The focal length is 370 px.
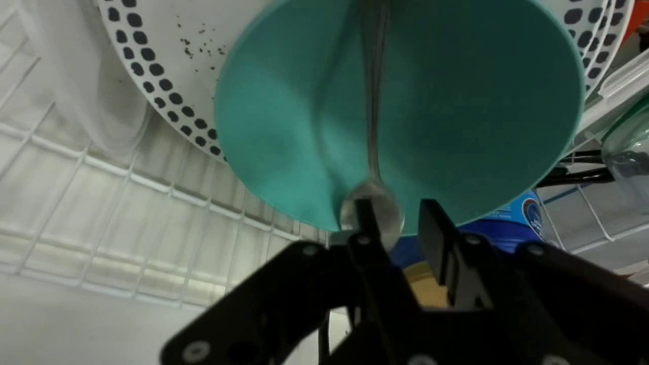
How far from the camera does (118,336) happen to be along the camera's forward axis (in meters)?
0.27

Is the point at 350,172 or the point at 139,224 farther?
the point at 139,224

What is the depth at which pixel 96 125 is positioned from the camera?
0.24 metres

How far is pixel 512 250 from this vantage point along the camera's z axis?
339 mm

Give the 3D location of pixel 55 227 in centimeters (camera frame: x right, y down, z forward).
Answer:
(-19.8, 3.2, 27.0)

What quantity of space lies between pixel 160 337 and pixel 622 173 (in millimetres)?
434

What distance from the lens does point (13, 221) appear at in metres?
0.26

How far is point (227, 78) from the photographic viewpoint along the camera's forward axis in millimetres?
165

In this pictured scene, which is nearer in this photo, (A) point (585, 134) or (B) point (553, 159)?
(B) point (553, 159)

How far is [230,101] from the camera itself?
0.18 meters

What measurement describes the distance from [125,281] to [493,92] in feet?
0.94

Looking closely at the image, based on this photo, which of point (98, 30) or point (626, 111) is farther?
point (626, 111)

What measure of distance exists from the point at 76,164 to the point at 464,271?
298mm

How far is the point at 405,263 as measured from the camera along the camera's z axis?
1.267ft

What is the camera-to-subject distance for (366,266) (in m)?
0.10

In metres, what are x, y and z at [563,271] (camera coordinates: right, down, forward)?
(0.069, 0.026, 0.109)

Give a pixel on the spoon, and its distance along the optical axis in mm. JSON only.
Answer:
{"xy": [373, 121], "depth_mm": 222}

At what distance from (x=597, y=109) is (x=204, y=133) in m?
0.27
